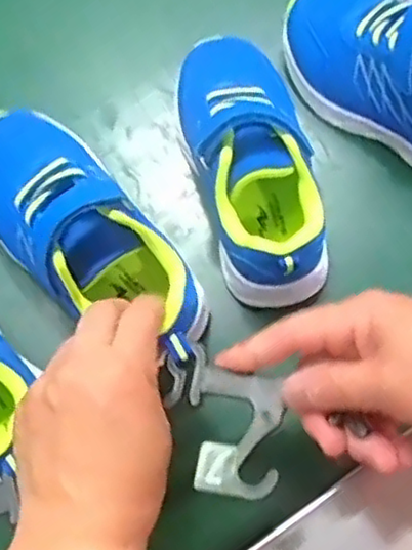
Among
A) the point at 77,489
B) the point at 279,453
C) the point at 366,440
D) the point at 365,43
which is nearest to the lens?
the point at 77,489

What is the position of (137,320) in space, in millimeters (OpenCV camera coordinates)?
(-31, 21, 320)

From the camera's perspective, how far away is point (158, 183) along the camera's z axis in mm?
447

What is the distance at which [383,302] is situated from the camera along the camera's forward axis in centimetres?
31.3

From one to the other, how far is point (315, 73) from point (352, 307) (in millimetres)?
187

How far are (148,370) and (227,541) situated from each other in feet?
0.37

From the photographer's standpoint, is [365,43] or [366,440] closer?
[366,440]

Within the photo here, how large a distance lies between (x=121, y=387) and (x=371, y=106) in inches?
9.37

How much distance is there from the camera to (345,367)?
0.31m

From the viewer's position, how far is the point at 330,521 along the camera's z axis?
1.285ft

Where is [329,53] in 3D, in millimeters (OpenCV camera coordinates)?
(74, -131, 430)

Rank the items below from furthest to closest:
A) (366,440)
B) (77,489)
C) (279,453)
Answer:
(279,453) > (366,440) > (77,489)

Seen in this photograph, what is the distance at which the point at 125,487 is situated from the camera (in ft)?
0.93

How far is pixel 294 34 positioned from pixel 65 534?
0.32 meters

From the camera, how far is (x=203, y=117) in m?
0.41

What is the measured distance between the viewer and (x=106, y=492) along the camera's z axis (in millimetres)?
281

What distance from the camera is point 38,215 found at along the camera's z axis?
0.37 meters

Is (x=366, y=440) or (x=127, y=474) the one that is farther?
(x=366, y=440)

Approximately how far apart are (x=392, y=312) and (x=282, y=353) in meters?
0.05

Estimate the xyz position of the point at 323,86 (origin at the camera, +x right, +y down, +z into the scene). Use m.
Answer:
(0.072, -0.115, 0.442)

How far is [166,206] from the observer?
0.44 m

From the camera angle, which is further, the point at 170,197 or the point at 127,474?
the point at 170,197

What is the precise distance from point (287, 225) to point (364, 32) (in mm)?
118
